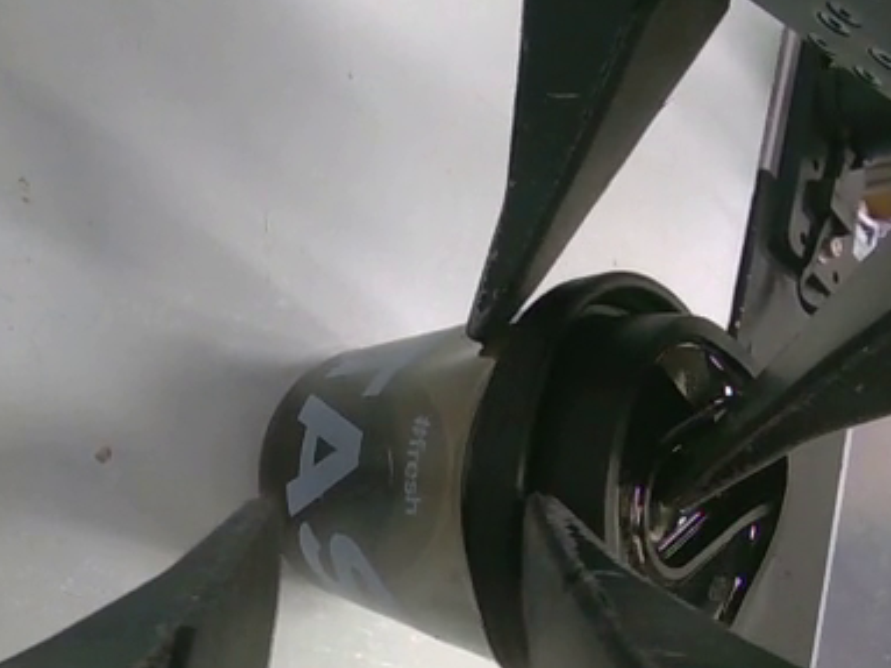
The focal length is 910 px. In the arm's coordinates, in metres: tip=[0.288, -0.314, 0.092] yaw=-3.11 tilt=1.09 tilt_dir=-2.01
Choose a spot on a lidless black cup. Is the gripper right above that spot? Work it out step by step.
Lidless black cup: at (410, 450)
Spot straight below the gripper: (152, 497)
Error right in the picture ≈ 0.019 m
Error up in the picture ≈ 0.011 m
Picture right, in the arm's axes = (cos(yaw), sin(yaw)) = (cos(-3.11), sin(-3.11)) = (-1.000, -0.032)
Picture up, in the arm's axes = (-sin(yaw), cos(yaw)) = (0.032, -1.000)
Move = error right × picture right + error up × picture up = 0.019 × (-1.000, -0.032) + 0.011 × (0.032, -1.000) = (-0.019, -0.012) m
New position = tip + move = (0.288, -0.314) + (-0.019, -0.012) = (0.269, -0.326) m
Length of the move = √((-0.019)² + (-0.012)²) = 0.022 m
Lined up (within 0.02 m)? 0.022 ≥ 0.02, so no
